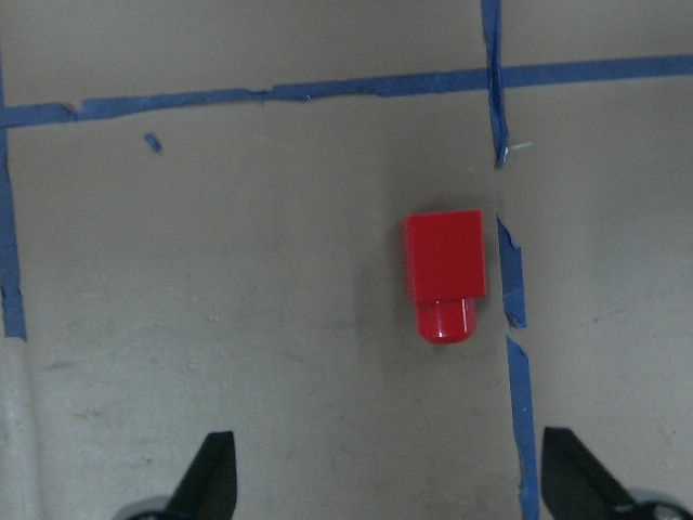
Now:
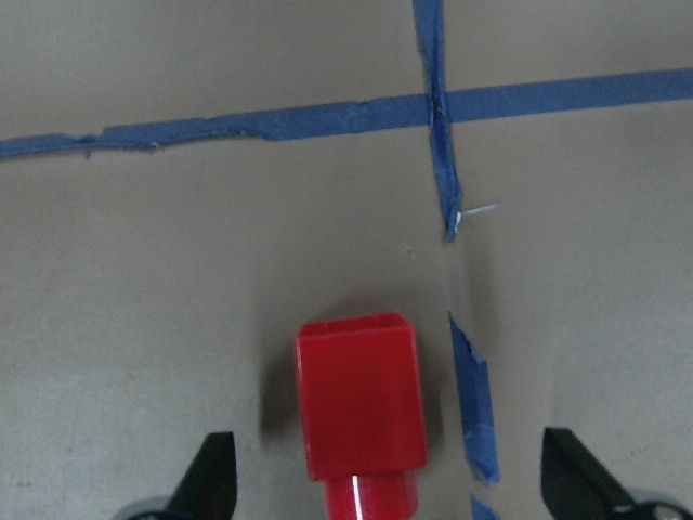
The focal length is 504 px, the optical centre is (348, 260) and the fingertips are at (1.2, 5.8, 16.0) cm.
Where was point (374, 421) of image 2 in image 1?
[453, 267]
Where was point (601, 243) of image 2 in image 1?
[601, 171]
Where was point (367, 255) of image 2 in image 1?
[444, 174]
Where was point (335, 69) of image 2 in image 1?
[427, 51]
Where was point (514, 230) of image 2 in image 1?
[543, 160]
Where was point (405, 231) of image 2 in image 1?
[470, 159]
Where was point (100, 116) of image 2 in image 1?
[270, 77]
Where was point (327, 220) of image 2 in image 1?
[419, 150]
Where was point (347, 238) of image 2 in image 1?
[431, 163]
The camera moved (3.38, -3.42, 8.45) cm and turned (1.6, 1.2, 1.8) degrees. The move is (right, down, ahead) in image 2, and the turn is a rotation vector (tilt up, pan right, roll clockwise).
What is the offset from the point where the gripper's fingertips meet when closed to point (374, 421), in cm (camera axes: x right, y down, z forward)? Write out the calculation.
Same point in image 1: (453, 267)
Lens distortion: small
With the camera's turn undone = (453, 267) rotated by (-1.6, -1.2, -1.8) degrees = (442, 278)
Parallax in y = 278 - 421 = -143 px
Pixels from centre = 278 - 260 = 18 px
Depth = (focal length * move down - pixels from centre * move ahead) / parallax = (504 * (-3.42) - 18 * 8.45) / (-143) = (-1723.68 - 152.1) / (-143) = -1875.78 / (-143) = 13.1 cm
Right of the camera = (x - centre x) * depth / focal length = (374 - 348) * 13.1 / 504 = 0.7 cm
Down from the camera = (y - centre y) * depth / focal length = (421 - 260) * 13.1 / 504 = 4.2 cm
Offset = (right, down, depth) - fingertips = (0.7, 4.2, 13.1) - (1.2, 5.8, 16.0) = (-0.5, -1.6, -2.9) cm
Would closing now pinch that exact spot? no
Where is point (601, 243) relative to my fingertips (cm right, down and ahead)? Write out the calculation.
Same point in image 1: (601, 171)
Lens distortion: small
With the camera's turn undone = (601, 171) rotated by (-1.6, -1.2, -1.8) degrees = (584, 179)
Parallax in y = 179 - 243 = -64 px
Pixels from centre = 179 - 260 = -81 px
Depth = (focal length * move down - pixels from centre * move ahead) / parallax = (504 * (-3.42) - (-81) * 8.45) / (-64) = (-1723.68 - (-684.45)) / (-64) = -1039.23 / (-64) = 16.2 cm
Right of the camera = (x - centre x) * depth / focal length = (601 - 348) * 16.2 / 504 = 8.1 cm
Down from the camera = (y - centre y) * depth / focal length = (243 - 260) * 16.2 / 504 = -0.5 cm
Offset = (right, down, depth) - fingertips = (8.1, -0.5, 16.2) - (1.2, 5.8, 16.0) = (6.9, -6.3, 0.2) cm
Would closing now pinch that exact spot? no
